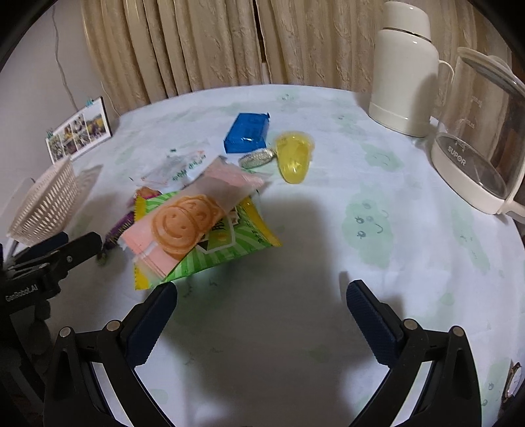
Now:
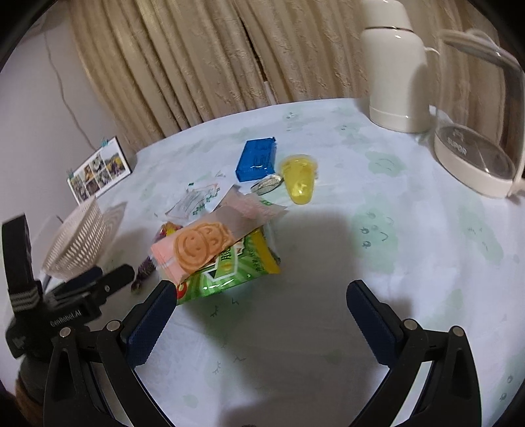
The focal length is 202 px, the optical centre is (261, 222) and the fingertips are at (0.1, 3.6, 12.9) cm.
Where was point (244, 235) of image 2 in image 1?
[234, 206]
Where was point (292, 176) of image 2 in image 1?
[286, 153]
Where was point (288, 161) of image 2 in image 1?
[285, 136]
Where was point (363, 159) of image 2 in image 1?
[359, 149]
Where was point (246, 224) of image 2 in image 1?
[233, 195]
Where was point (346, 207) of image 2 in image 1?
[341, 193]
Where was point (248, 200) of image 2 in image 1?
[236, 172]
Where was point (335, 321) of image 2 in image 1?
[322, 314]
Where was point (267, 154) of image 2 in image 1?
[260, 129]
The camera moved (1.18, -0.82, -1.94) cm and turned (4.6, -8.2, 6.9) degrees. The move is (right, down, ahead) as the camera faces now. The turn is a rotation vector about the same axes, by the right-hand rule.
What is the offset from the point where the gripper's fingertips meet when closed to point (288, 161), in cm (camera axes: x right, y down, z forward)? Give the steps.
Match in image 1: (285, 136)
Lens distortion: small
Without the rotation = (285, 136) rotated by (-4.6, 8.2, -6.9) degrees = (304, 149)
Parallax in x = 304 - 288 = 16 px
Pixels from centre = 304 - 261 = 43 px
Depth = (focal length * move right - pixels from centre * move ahead) / parallax = (202 * 1.18 - 43 * (-1.94)) / 16 = (238.36 - (-83.42)) / 16 = 321.78 / 16 = 20.1 cm
Right of the camera: about 2.9 cm
Down from the camera: about -6.4 cm
Offset = (right, down, depth) - fingertips = (2.9, -6.4, 20.1) - (0.1, 3.6, 12.9) = (2.8, -10.0, 7.2) cm
Would the fingertips close on that exact spot? no
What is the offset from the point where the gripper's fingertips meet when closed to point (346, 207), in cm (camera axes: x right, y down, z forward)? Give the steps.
Match in image 1: (341, 193)
Lens distortion: small
Without the rotation = (341, 193) rotated by (-4.6, 8.2, -6.9) degrees = (372, 196)
Parallax in x = 372 - 346 = 26 px
Pixels from centre = 372 - 261 = 111 px
Depth = (focal length * move right - pixels from centre * move ahead) / parallax = (202 * 1.18 - 111 * (-1.94)) / 26 = (238.36 - (-215.34)) / 26 = 453.7 / 26 = 17.4 cm
Right of the camera: about 7.9 cm
Down from the camera: about -1.5 cm
Offset = (right, down, depth) - fingertips = (7.9, -1.5, 17.4) - (0.1, 3.6, 12.9) = (7.8, -5.1, 4.5) cm
Would the fingertips close on that exact spot? no
